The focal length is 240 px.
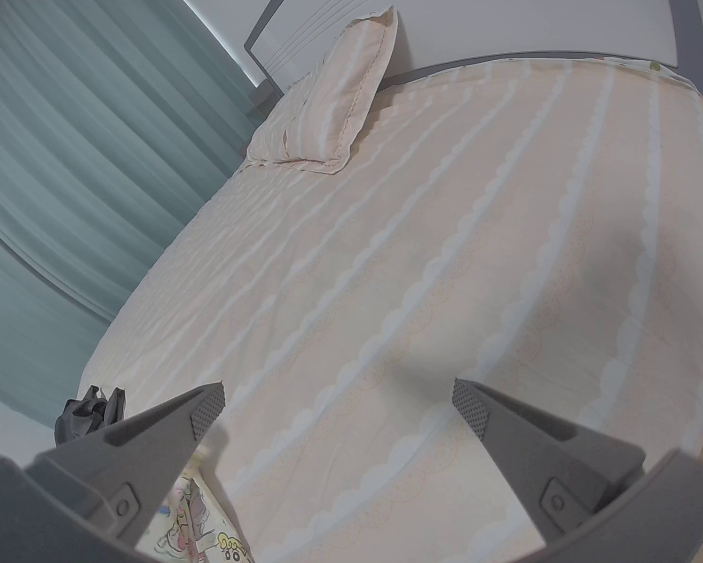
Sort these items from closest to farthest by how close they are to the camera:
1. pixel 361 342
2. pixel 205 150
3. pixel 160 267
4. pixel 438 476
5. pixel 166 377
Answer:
pixel 438 476 < pixel 361 342 < pixel 166 377 < pixel 160 267 < pixel 205 150

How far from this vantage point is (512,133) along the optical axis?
244 millimetres

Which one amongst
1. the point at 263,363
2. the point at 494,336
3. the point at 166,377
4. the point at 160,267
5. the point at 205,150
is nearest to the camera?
the point at 494,336

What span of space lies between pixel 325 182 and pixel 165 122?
1.327 metres

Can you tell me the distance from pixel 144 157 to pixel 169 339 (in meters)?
1.257

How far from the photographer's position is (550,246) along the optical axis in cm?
16.1

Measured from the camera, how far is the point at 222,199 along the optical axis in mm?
836

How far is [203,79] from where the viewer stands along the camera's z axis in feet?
3.201

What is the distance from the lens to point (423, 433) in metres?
0.145

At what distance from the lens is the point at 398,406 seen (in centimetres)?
16.4

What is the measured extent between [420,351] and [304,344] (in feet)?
0.375

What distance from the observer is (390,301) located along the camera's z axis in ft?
0.706

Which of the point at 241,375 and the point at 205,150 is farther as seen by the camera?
the point at 205,150

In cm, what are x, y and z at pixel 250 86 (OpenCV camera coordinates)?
(-61.7, -121.6, 116.8)

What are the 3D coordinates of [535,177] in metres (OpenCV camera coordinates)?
(0.185, -0.100, 0.198)

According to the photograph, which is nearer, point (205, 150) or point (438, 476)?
point (438, 476)

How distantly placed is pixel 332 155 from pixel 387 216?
24.8 cm

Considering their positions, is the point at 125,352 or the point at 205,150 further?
the point at 205,150

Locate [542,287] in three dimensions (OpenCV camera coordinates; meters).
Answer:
(0.139, 0.006, 0.152)

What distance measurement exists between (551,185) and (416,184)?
5.93 inches

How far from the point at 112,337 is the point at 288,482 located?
1.204 meters

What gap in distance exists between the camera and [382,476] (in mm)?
140

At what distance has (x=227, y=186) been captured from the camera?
0.940 meters
